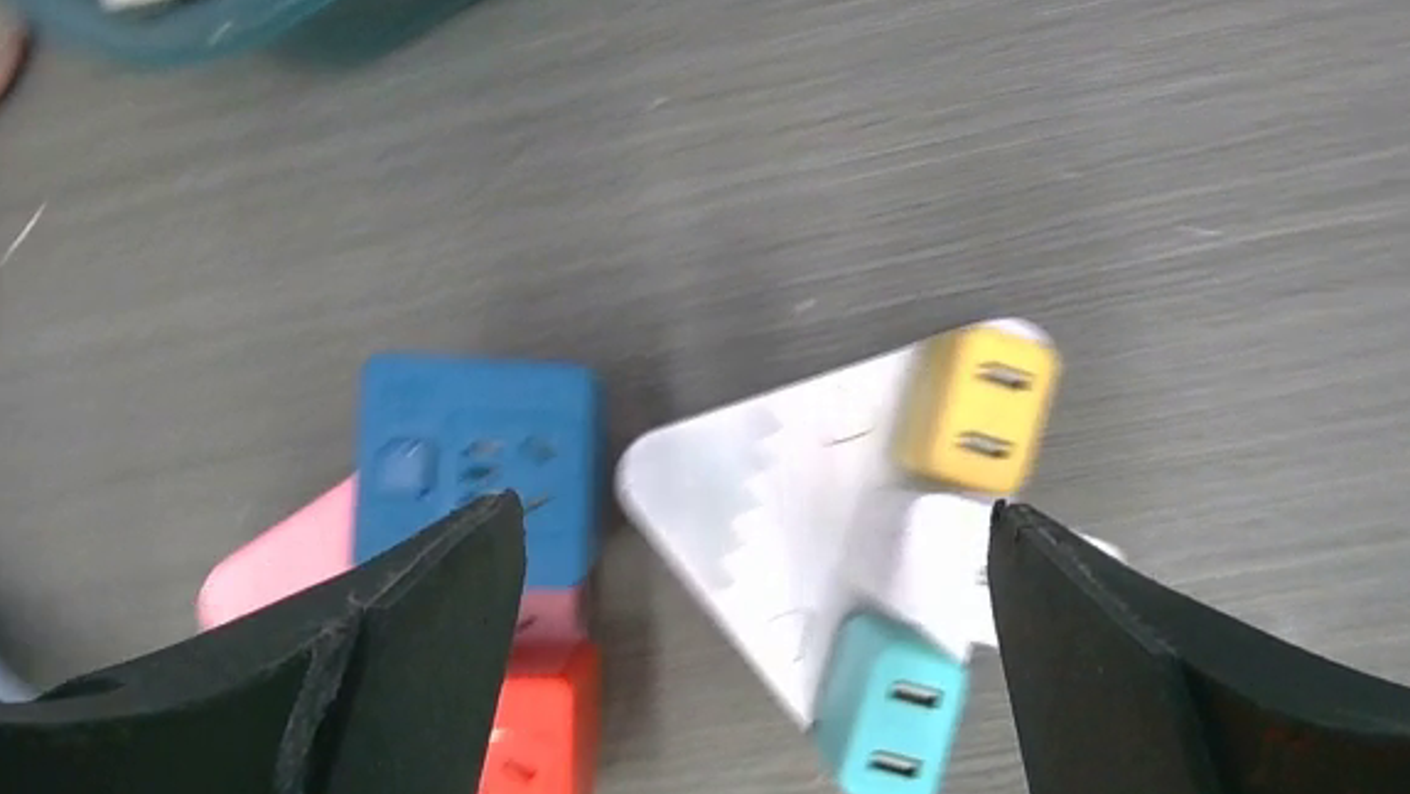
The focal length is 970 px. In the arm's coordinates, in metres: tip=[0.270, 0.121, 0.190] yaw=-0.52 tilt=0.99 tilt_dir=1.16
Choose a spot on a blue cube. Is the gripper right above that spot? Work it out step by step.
Blue cube: at (455, 431)
Spot straight below the gripper: (833, 517)
Error right in the image ≈ -0.092 m
Error up in the image ≈ 0.021 m
Image right, in the arm's axes = (cos(yaw), sin(yaw)) = (cos(-0.52), sin(-0.52)) = (0.868, -0.497)
Image up, in the arm's axes = (-sin(yaw), cos(yaw)) = (0.497, 0.868)
Move = error right · image right + error up · image up = -0.092 · (0.868, -0.497) + 0.021 · (0.497, 0.868) = (-0.069, 0.064) m
Target = tip + move = (0.270, 0.121) + (-0.069, 0.064) = (0.201, 0.185) m
Distance to move = √((-0.069)² + 0.064²) = 0.094 m
Lined up (within 0.02 m)? 0.094 ≥ 0.02, so no
